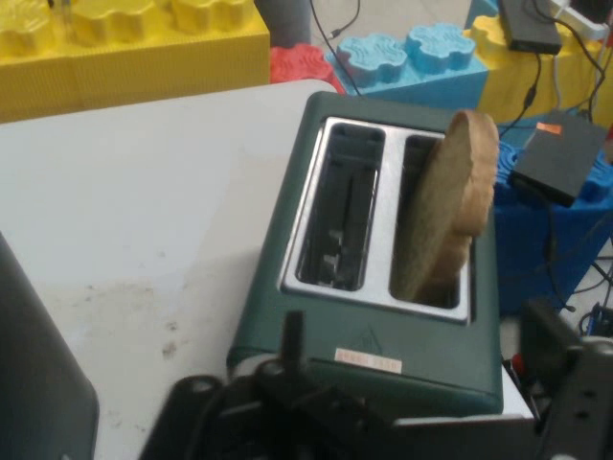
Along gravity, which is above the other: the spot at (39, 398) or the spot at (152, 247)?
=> spot at (39, 398)
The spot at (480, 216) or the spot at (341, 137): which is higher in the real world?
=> spot at (480, 216)
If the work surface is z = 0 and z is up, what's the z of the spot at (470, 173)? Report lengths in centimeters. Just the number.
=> 20.3
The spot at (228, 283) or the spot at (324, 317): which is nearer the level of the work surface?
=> spot at (228, 283)
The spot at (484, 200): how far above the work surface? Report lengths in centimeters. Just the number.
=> 19.9
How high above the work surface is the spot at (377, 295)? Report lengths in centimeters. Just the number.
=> 15.8
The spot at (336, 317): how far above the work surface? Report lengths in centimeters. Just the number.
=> 15.8
